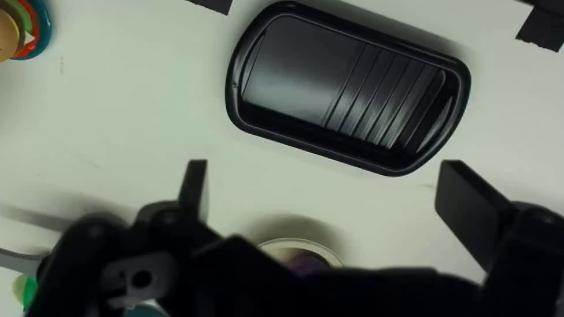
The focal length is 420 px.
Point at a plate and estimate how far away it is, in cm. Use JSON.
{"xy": [279, 246], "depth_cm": 56.9}
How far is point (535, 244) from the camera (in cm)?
9.6
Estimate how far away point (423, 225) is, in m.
0.566
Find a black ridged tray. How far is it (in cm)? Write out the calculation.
Position in the image: (349, 85)
Endpoints: (232, 53), (454, 130)
Size in the image = sqrt((454 - 232)^2 + (130 - 53)^2) = 235 px
Real size ≈ 25.9 cm
Distance = focal length * real size / size in the image = 420 * 25.9 / 235 = 46.3 cm
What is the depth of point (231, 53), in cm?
47.8
